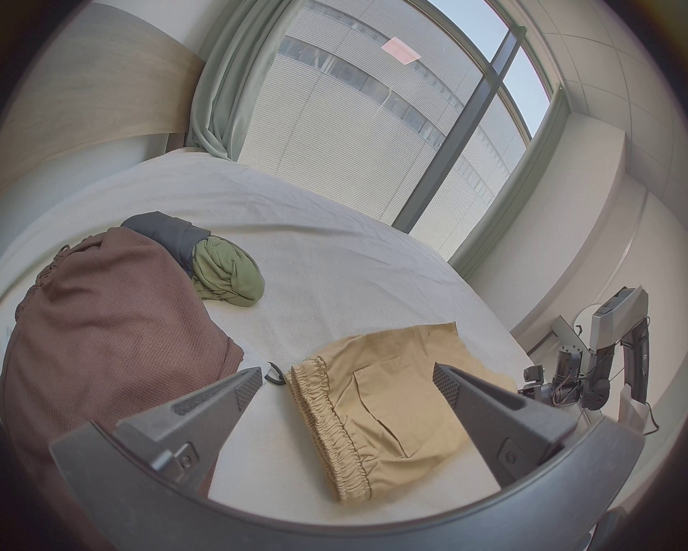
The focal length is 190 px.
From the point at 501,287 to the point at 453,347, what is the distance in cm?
177.7

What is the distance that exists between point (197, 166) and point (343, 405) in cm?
88.4

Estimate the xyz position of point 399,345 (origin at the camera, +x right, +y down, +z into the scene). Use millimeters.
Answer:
(94, 118, 297)

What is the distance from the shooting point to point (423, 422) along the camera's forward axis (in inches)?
7.90

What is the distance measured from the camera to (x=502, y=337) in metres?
0.706

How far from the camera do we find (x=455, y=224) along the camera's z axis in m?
1.585

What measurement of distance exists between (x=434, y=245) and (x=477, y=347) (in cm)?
138.4

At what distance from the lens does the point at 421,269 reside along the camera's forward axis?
0.823 m

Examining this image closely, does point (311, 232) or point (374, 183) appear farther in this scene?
point (374, 183)

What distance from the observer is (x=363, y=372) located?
0.741 feet

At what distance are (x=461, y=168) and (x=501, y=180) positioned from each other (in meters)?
0.640

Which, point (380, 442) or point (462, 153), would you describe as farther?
point (462, 153)

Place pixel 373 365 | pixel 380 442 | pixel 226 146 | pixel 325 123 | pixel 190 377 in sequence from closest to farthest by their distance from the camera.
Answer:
pixel 190 377
pixel 380 442
pixel 373 365
pixel 226 146
pixel 325 123

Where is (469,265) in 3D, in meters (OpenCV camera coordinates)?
(1.357, -0.105, 1.762)

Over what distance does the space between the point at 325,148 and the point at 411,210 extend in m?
0.811

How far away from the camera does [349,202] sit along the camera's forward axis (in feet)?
4.304

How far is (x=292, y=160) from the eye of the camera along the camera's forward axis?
102.3cm

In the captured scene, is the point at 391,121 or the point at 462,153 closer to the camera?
the point at 391,121

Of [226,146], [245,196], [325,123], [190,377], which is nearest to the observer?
[190,377]

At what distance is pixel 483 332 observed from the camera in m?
0.619

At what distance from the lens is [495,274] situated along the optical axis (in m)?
1.641

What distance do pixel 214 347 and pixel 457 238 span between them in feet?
6.770

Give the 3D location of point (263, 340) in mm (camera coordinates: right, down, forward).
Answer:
(-105, 85, 225)
